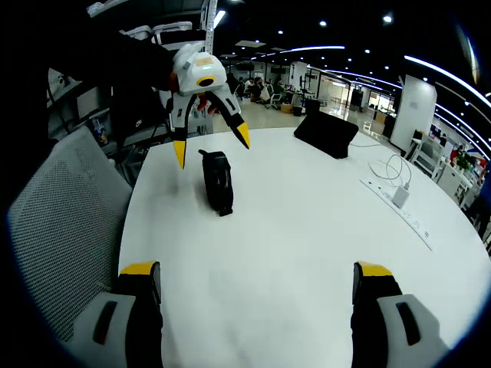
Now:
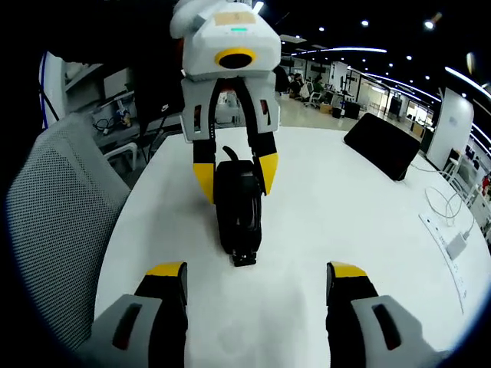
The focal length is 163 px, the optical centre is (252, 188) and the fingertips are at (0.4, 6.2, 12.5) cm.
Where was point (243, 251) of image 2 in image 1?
[223, 204]
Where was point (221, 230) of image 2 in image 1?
[207, 193]
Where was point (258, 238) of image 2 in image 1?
[231, 196]
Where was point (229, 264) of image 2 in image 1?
[215, 217]
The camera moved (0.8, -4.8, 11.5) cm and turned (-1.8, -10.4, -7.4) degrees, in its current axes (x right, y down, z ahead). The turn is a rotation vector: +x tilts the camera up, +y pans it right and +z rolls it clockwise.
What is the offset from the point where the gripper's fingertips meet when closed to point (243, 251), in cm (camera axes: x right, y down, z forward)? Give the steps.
In image 1: (223, 204)
Lens distortion: small
Corrected for the turn = (223, 204) rotated by (1.8, 10.4, 7.4) degrees = (251, 197)
Disparity in y = 197 − 251 = -54 px
Pixels from centre = 197 − 188 = 9 px
Depth = (focal length × move down − pixels from centre × move ahead) / disparity = (163 × (-4.8) − 9 × 11.5) / (-54) = (-782.4 − 103.5) / (-54) = -885.9 / (-54) = 16.4 cm
Right of the camera ≈ -0.9 cm
Down from the camera ≈ 6.7 cm
From the fingertips = (right, down, depth) − fingertips = (-0.9, 6.7, 16.4) − (0.4, 6.2, 12.5) = (-1.3, 0.5, 3.9) cm
Would closing now pinch that exact spot? no
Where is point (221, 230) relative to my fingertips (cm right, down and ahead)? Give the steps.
In image 1: (207, 193)
Lens distortion: small
Corrected for the turn = (207, 193) rotated by (1.8, 10.4, 7.4) degrees = (238, 184)
Disparity in y = 184 − 230 = -46 px
Pixels from centre = 184 − 188 = -4 px
Depth = (focal length × move down − pixels from centre × move ahead) / disparity = (163 × (-4.8) − (-4) × 11.5) / (-46) = (-782.4 − (-46)) / (-46) = -736.4 / (-46) = 16.0 cm
Right of the camera ≈ -3.1 cm
Down from the camera ≈ 4.3 cm
From the fingertips = (right, down, depth) − fingertips = (-3.1, 4.3, 16.0) − (0.4, 6.2, 12.5) = (-3.5, -1.9, 3.5) cm
Would closing now pinch that exact spot? no
